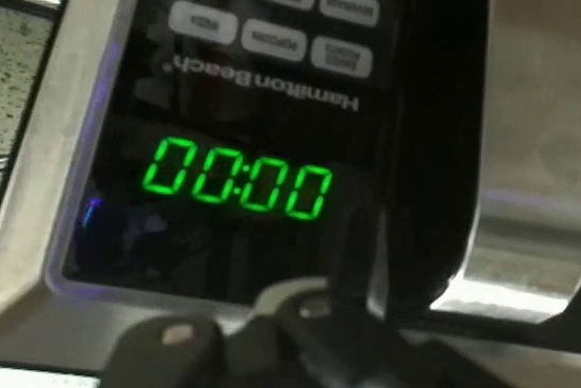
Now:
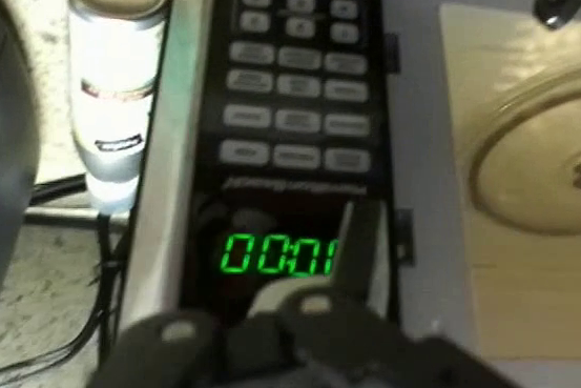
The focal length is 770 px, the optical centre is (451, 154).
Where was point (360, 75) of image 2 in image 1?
out of view
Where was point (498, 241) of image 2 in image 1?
hidden
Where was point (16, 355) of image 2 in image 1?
out of view
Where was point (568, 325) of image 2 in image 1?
hidden
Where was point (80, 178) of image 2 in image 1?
out of view
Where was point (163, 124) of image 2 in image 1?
out of view
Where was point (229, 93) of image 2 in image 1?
out of view
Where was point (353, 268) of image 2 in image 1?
on the gripper
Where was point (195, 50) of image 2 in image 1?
out of view
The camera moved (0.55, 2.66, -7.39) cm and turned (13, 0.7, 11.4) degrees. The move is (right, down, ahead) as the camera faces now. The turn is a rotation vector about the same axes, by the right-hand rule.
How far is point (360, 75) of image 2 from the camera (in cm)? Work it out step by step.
Same point in image 1: out of view, so can't triangulate
Estimated depth ≈ 31.9 cm
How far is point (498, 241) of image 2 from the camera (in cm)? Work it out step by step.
Same point in image 1: hidden, so can't triangulate
Estimated depth ≈ 62.4 cm
